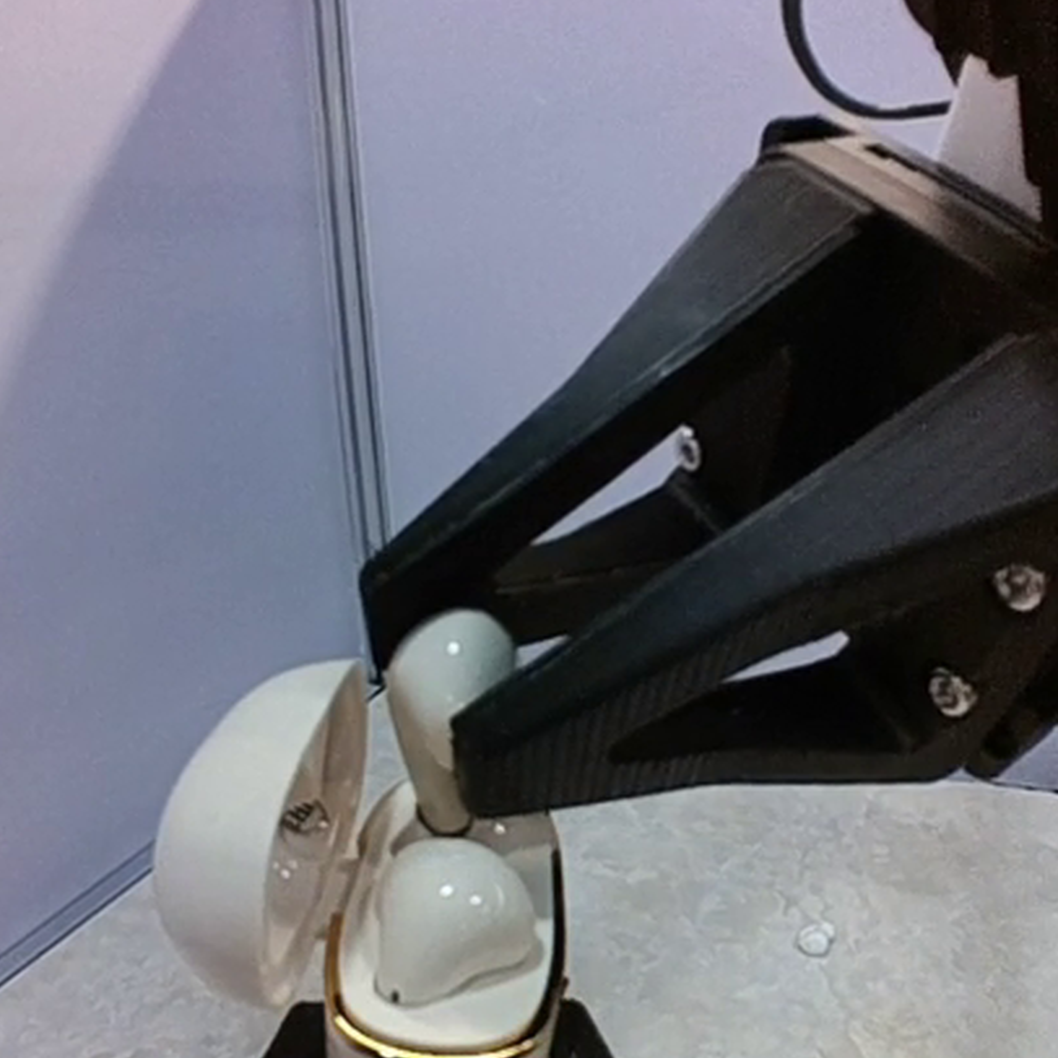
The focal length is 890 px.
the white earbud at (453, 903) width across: 1.4 centimeters
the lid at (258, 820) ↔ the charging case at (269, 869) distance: 0.5 centimeters
